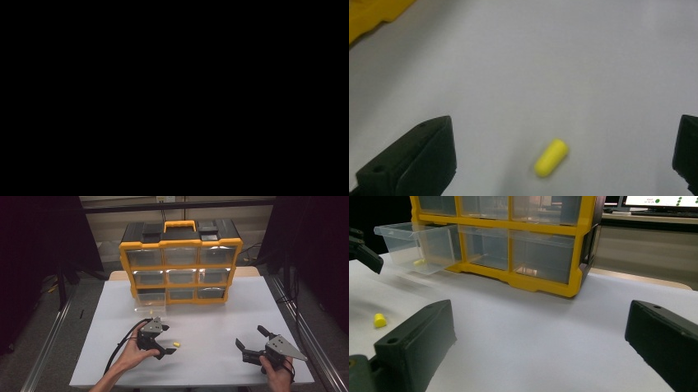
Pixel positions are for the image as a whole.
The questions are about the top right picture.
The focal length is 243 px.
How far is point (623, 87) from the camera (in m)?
0.20
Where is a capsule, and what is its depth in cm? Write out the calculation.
Position in the image: (551, 159)
Opposite edges: (537, 176), (563, 142)
Apparent size = sqrt((563 - 537)^2 + (176 - 142)^2) = 43 px
Real size ≈ 2.6 cm
Depth = focal length * real size / apparent size = 243 * 2.6 / 43 = 14.7 cm
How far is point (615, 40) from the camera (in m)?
0.23
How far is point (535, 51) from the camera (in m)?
0.22
